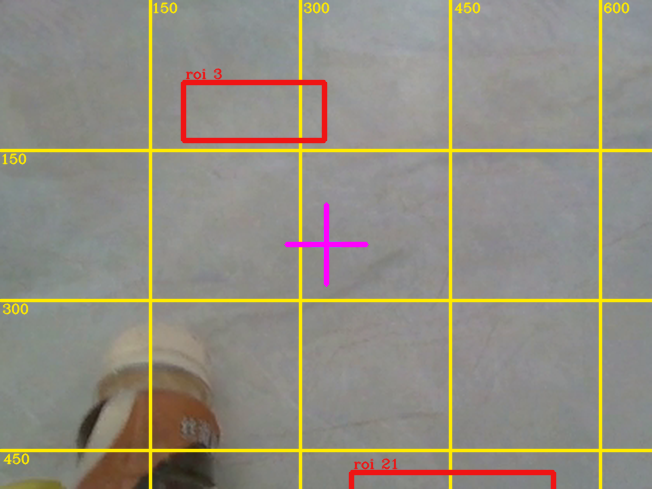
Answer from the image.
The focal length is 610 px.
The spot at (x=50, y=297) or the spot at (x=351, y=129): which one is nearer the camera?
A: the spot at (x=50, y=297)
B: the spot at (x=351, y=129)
A
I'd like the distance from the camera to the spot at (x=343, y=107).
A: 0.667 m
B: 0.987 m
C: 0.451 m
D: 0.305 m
D
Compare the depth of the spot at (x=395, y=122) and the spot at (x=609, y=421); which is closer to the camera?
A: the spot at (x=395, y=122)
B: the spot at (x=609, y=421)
B
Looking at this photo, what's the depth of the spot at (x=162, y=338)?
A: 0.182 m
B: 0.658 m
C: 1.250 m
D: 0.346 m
A
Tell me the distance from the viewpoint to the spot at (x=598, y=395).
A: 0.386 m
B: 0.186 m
B
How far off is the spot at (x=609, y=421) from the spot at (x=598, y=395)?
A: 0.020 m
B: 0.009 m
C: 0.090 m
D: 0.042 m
B
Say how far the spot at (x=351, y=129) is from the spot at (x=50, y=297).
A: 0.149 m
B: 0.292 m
A
